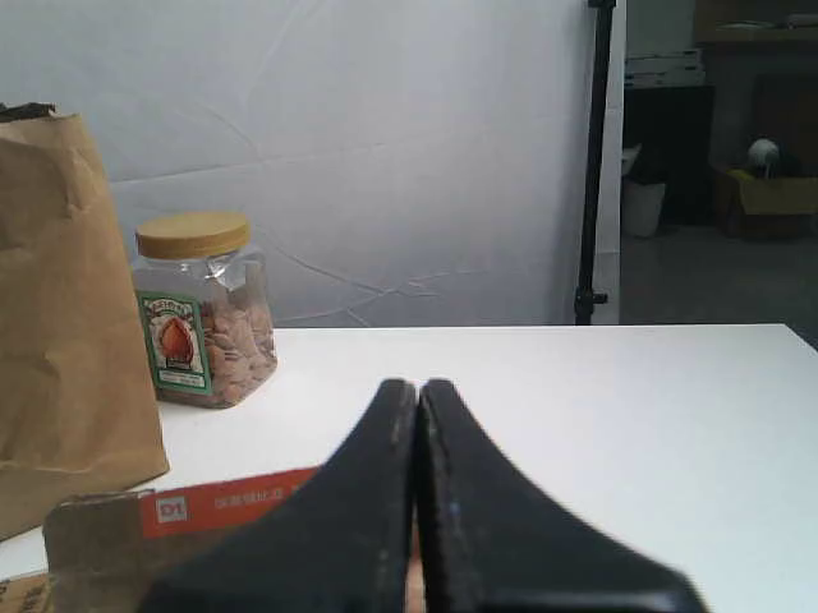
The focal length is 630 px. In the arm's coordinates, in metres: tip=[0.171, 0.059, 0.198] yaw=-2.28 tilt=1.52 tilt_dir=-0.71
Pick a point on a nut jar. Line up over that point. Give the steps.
Nut jar: pixel (202, 310)
Spot straight below the gripper: below the picture
Error right in the picture ≈ -0.171 m
Error up in the picture ≈ 0.373 m
Picture right, in the arm's axes = (cos(yaw), sin(yaw)) = (cos(-2.28), sin(-2.28)) = (-0.651, -0.759)
Picture up, in the arm's axes = (-sin(yaw), cos(yaw)) = (0.759, -0.651)
Move = error right · picture right + error up · picture up = -0.171 · (-0.651, -0.759) + 0.373 · (0.759, -0.651) = (0.394, -0.113) m
Goal = tip + move = (0.171, 0.059) + (0.394, -0.113) = (0.565, -0.054) m
Length of the move = √(0.394² + (-0.113)²) = 0.410 m
Lined up to begin with (within 0.02 m)? 0.410 ≥ 0.02, so no
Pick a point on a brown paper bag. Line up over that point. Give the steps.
Brown paper bag: pixel (64, 321)
Spot straight below the gripper: below the picture
Error right in the picture ≈ -0.208 m
Error up in the picture ≈ 0.245 m
Picture right, in the arm's axes = (cos(yaw), sin(yaw)) = (cos(-2.28), sin(-2.28)) = (-0.651, -0.759)
Picture up, in the arm's axes = (-sin(yaw), cos(yaw)) = (0.759, -0.651)
Move = error right · picture right + error up · picture up = -0.208 · (-0.651, -0.759) + 0.245 · (0.759, -0.651) = (0.321, -0.002) m
Goal = tip + move = (0.171, 0.059) + (0.321, -0.002) = (0.492, 0.057) m
Length of the move = √(0.321² + (-0.002)²) = 0.321 m
Lined up to begin with (within 0.02 m)? 0.321 ≥ 0.02, so no
